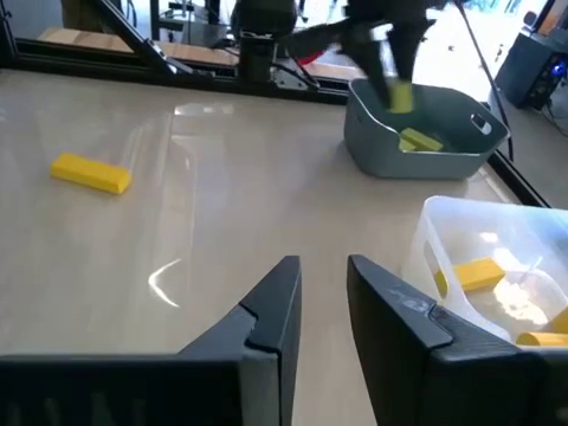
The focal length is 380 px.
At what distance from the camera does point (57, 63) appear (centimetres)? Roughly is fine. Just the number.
56
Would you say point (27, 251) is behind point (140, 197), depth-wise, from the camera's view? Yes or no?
No.
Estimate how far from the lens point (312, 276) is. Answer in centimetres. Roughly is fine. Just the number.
36
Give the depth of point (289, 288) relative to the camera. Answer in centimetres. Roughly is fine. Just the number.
8
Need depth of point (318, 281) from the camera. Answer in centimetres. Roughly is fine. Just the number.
36
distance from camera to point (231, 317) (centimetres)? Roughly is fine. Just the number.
7
